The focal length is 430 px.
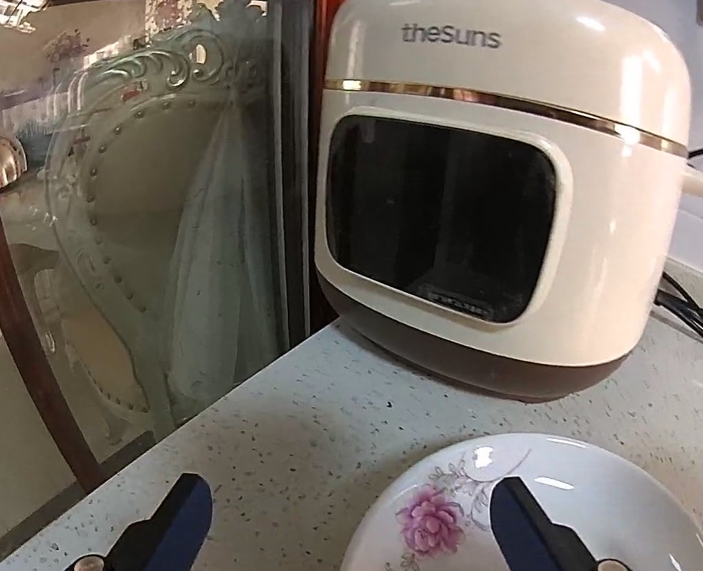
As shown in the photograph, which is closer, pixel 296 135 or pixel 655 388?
pixel 655 388

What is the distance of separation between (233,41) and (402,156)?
428 millimetres

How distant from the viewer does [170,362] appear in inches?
22.59

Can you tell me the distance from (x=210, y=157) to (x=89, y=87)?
18.4 cm

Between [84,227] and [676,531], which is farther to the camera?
[84,227]

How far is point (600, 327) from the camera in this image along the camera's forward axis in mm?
177

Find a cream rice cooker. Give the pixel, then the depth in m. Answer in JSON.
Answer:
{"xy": [497, 163], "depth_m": 0.154}

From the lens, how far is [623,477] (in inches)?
5.31

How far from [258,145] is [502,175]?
41.6 cm

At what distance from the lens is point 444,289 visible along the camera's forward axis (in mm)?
186

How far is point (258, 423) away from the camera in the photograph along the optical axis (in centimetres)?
20.2

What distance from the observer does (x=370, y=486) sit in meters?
0.171

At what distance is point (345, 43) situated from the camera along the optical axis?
19.2 cm

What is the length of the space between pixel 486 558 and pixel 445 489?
0.032 metres

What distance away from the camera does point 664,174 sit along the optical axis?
0.151 meters

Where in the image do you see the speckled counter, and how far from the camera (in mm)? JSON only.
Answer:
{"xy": [287, 442], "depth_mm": 191}

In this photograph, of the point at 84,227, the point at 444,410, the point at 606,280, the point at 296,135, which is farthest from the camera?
the point at 84,227

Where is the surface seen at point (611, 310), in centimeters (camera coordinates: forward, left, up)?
(17.4, -12.0, -0.7)

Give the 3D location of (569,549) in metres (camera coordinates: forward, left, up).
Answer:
(0.068, -0.046, -0.052)
